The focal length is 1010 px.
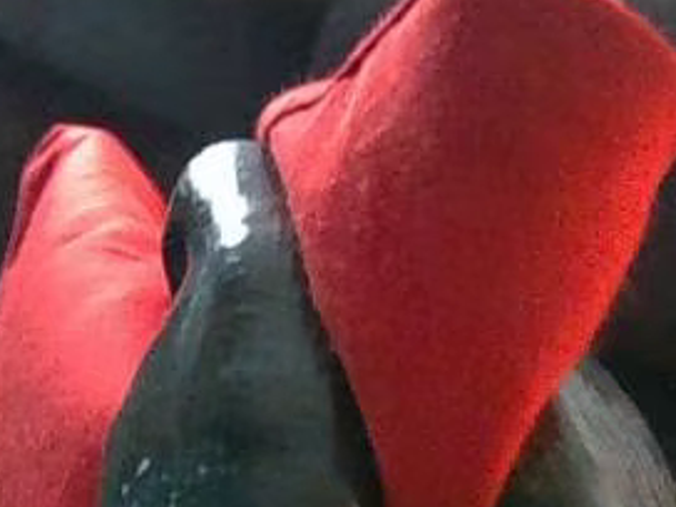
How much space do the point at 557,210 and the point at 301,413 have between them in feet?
0.061

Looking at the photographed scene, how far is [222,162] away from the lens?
83mm

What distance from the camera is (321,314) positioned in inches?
2.46

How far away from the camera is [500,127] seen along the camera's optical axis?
0.197 ft

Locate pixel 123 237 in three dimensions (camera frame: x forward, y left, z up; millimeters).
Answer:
(116, 25, 2)

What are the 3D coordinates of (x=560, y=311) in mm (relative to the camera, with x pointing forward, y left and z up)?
(60, -12, -3)

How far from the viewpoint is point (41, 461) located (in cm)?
8.7

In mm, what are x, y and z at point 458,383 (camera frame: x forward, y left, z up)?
(58, -6, -7)

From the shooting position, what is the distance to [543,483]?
0.190 ft

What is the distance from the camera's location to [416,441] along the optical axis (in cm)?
5.8

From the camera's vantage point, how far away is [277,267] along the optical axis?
65mm

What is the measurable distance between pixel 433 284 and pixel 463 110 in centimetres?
1.0

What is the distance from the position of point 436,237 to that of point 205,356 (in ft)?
0.049

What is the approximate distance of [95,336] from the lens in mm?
95

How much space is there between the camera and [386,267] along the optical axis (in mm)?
61
